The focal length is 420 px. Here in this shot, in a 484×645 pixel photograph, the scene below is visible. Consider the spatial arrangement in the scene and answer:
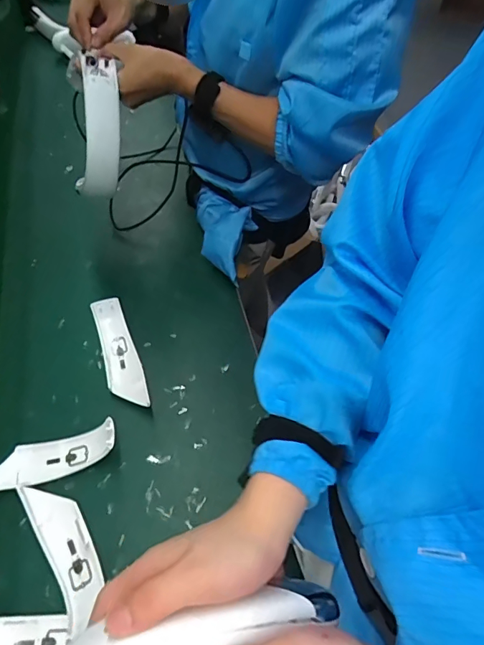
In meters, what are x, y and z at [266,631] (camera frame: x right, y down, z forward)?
(0.014, 0.182, 0.251)

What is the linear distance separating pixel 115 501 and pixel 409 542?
401 mm

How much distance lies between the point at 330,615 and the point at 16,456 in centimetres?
44.8

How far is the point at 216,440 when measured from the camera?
0.588m

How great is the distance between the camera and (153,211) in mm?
836

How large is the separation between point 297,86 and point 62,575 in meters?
0.630

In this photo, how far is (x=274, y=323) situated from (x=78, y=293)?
19.80 inches

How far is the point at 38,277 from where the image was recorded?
2.423 feet

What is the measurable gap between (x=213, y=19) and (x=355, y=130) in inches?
10.06

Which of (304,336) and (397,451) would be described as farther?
(304,336)

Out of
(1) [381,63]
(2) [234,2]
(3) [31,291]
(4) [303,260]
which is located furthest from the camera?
(4) [303,260]

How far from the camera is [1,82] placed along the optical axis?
1.090 m

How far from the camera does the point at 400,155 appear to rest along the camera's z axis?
11.23 inches

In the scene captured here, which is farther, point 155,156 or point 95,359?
point 155,156

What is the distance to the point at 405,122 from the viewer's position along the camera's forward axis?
0.935 feet

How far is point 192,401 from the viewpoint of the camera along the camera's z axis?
62.1 centimetres

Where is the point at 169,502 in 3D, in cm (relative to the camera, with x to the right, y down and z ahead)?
(-9.3, 23.1, 54.4)

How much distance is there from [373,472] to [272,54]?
476 mm

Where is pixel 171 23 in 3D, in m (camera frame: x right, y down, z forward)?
(-0.122, -0.518, 0.717)

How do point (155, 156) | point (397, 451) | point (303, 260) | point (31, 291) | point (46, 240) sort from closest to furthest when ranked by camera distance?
point (397, 451) → point (31, 291) → point (46, 240) → point (155, 156) → point (303, 260)

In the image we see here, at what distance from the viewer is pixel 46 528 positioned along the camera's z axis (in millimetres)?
505

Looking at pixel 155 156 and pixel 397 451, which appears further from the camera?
pixel 155 156

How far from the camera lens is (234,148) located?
25.62 inches
